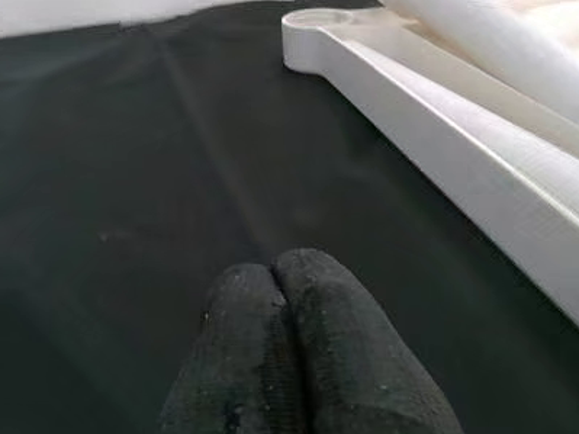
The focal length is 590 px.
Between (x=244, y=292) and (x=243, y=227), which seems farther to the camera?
(x=243, y=227)

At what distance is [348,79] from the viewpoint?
1.290ft

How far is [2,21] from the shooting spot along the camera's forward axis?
1.875 feet

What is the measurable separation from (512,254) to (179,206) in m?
0.16

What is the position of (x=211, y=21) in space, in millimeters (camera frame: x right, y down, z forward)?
(-76, -191, 569)

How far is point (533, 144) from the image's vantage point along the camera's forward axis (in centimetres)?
27.9

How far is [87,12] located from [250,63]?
231mm

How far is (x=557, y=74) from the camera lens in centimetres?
31.8

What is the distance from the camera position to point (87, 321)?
23.7cm

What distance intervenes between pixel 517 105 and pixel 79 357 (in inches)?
9.94

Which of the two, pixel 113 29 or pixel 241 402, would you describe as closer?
pixel 241 402

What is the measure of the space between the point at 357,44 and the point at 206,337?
0.38 m

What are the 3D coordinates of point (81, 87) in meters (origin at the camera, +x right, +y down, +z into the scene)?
(-0.161, -0.100, 0.446)

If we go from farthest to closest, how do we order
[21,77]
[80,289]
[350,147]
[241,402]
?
[21,77] > [350,147] > [80,289] > [241,402]

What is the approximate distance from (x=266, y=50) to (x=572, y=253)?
13.18 inches

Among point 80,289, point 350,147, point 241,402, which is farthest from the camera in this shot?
point 350,147

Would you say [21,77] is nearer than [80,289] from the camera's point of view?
No

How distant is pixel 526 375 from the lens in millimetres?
209

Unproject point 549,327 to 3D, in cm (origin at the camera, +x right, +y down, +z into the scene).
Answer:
(9.7, 4.1, 22.8)

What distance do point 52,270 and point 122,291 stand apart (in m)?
0.04

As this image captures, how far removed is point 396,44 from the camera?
1.395 ft

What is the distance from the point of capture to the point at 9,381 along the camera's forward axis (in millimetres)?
213

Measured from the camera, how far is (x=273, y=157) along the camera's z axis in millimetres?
347
